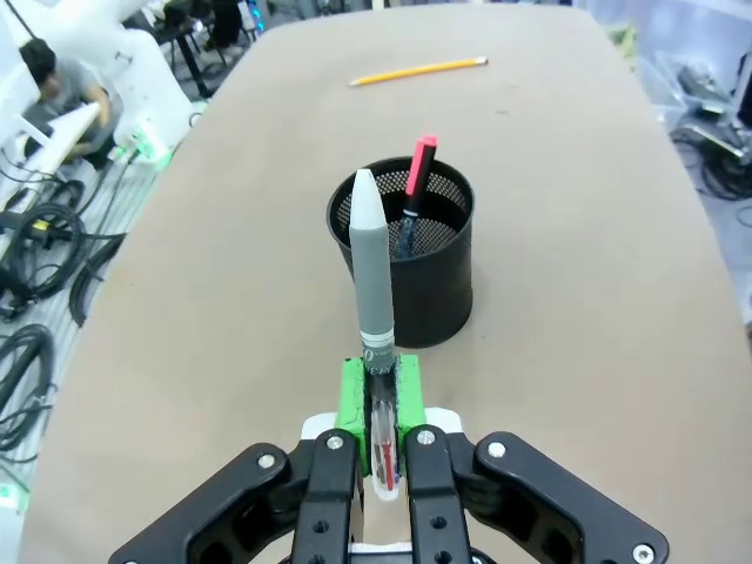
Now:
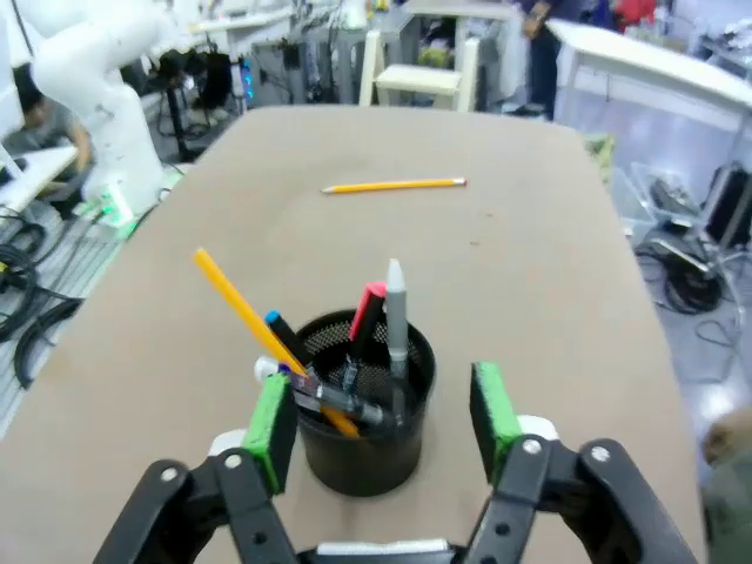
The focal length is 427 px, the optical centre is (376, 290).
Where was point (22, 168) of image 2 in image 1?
[48, 134]
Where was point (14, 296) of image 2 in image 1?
[61, 248]
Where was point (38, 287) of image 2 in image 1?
[83, 234]
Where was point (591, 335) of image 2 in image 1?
[625, 186]
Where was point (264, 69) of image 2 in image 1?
[272, 1]
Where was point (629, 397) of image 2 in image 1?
[668, 242]
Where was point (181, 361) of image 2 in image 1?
[235, 252]
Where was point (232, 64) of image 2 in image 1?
[237, 1]
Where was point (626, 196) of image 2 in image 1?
[655, 84]
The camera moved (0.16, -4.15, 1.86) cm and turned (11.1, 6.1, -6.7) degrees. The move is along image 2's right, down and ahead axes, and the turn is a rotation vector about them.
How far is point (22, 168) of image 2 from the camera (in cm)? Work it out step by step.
In image 1: (48, 134)
Lens distortion: too large to triangulate
Depth ≈ 78.6 cm
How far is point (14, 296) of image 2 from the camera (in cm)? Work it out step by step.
In image 1: (61, 248)
Lens distortion: too large to triangulate
Depth ≈ 57.8 cm
